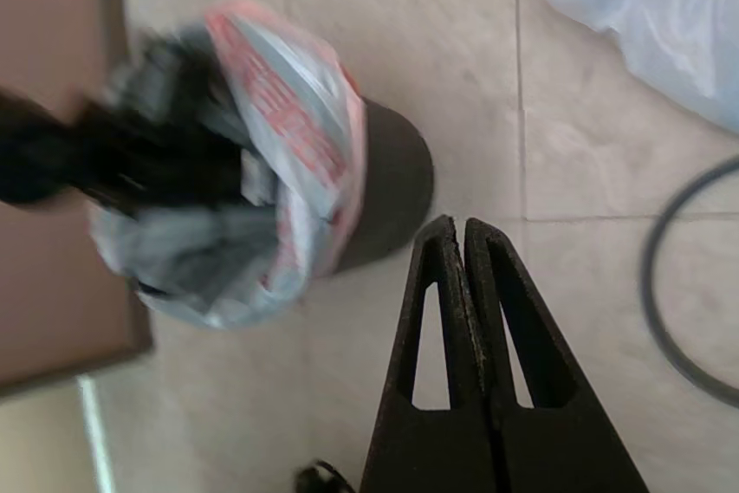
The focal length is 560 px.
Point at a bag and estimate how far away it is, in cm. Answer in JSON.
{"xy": [221, 265], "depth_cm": 51.7}
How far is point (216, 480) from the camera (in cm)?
85.7
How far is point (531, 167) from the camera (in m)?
0.607
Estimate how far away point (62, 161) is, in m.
0.374
